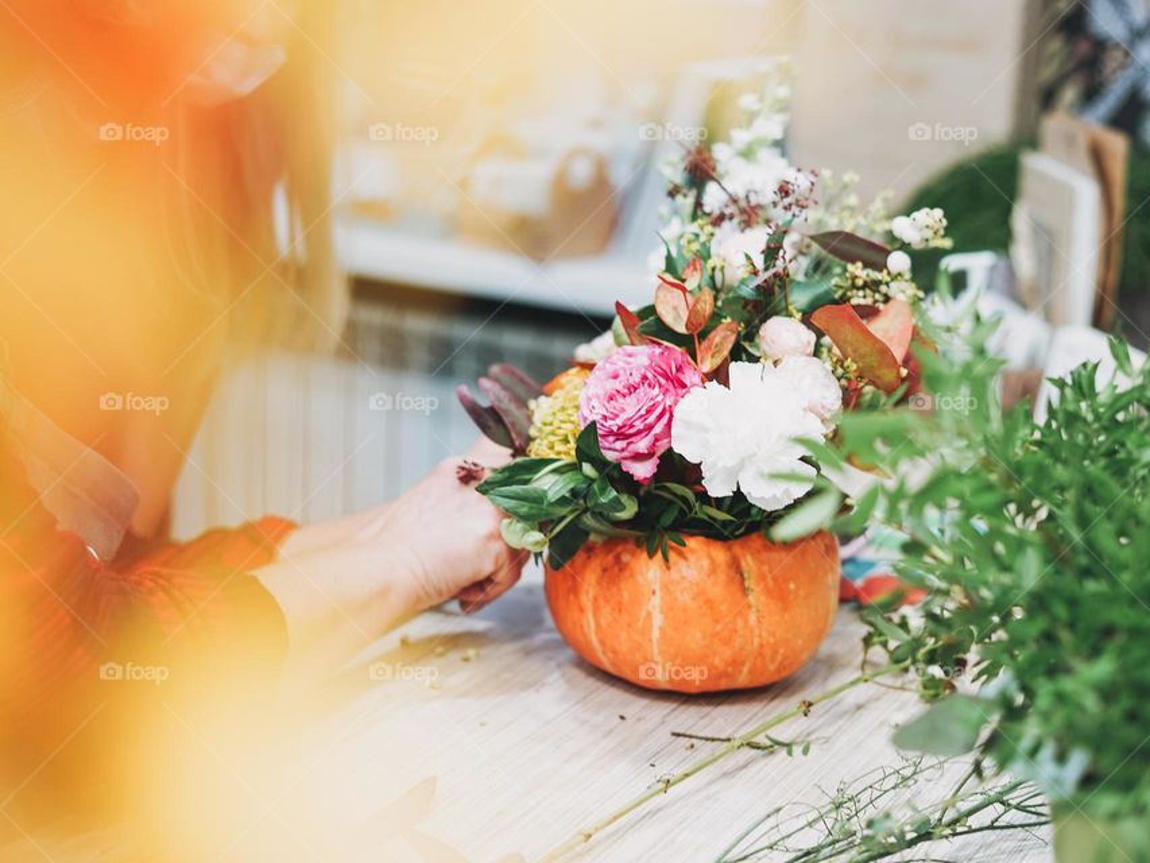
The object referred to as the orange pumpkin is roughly 164 mm long.
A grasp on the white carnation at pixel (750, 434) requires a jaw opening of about 82 mm.
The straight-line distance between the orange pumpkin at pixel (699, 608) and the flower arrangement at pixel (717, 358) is 144 mm.
